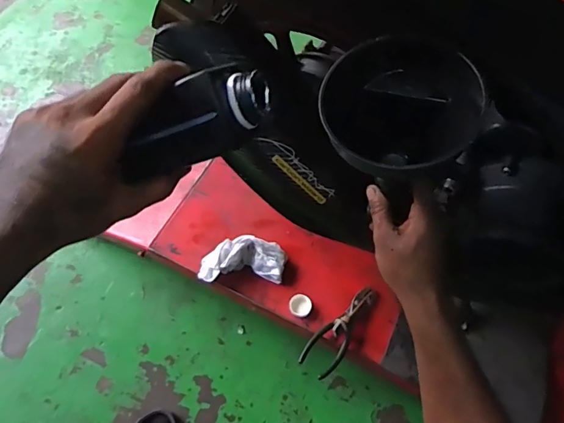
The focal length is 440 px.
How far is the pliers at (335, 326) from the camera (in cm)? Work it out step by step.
Edges: (363, 288), (302, 363)
Actual size parallel to the image plane ≈ 17.3 cm
Size in the image = √((363 − 302)² + (363 − 288)²) = 97 px
Depth = focal length × actual size ÷ size in the image = 440 × 17.3 ÷ 97 = 78.5 cm
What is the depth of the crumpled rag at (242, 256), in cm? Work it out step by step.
Edges: (202, 258), (287, 260)
Actual size parallel to the image plane ≈ 16.3 cm
Size in the image = √((287 − 202)² + (260 − 258)²) = 85 px
Depth = focal length × actual size ÷ size in the image = 440 × 16.3 ÷ 85 = 84.4 cm
